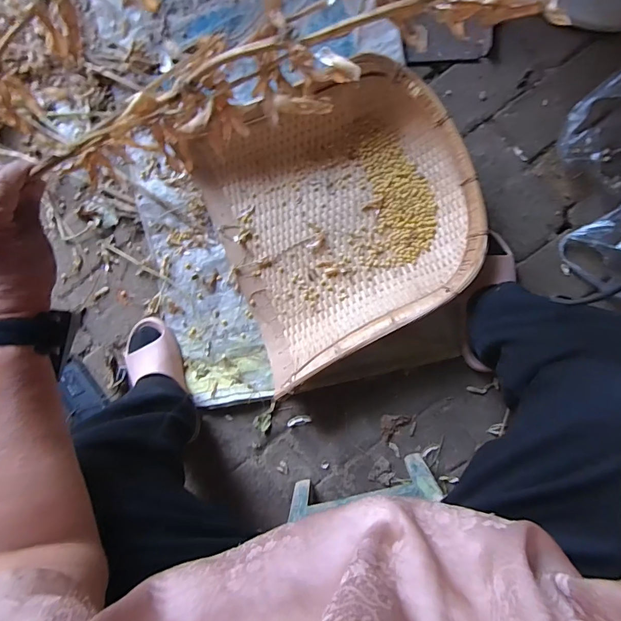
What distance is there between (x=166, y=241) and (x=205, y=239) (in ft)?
0.249

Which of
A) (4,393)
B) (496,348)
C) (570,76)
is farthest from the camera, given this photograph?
(570,76)

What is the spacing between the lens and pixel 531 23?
0.699m

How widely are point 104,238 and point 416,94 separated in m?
0.617

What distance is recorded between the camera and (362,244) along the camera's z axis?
736 millimetres

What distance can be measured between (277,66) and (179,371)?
0.616m

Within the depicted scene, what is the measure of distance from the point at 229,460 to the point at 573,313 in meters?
0.627

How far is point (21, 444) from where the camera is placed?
299mm

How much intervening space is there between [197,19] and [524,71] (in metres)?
0.589

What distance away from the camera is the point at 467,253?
25.37 inches

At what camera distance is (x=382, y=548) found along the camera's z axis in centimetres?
24.7

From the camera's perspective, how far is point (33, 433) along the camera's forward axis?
0.307 meters

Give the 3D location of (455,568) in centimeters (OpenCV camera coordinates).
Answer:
(8.7, 15.4, 24.4)

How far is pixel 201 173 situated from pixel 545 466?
0.673 m

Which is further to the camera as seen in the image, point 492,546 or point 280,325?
point 280,325

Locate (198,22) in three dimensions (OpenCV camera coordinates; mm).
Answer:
(-205, -528, 748)

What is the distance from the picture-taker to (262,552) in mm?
287

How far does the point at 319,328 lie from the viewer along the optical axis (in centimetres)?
73.3

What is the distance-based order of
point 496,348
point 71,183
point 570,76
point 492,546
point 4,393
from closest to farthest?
point 492,546, point 4,393, point 496,348, point 570,76, point 71,183

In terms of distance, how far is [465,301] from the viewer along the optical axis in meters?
0.711

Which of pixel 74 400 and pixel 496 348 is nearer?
pixel 496 348

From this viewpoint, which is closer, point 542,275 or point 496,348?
point 496,348

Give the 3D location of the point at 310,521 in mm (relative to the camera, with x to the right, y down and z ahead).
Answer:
(0, 162, 312)
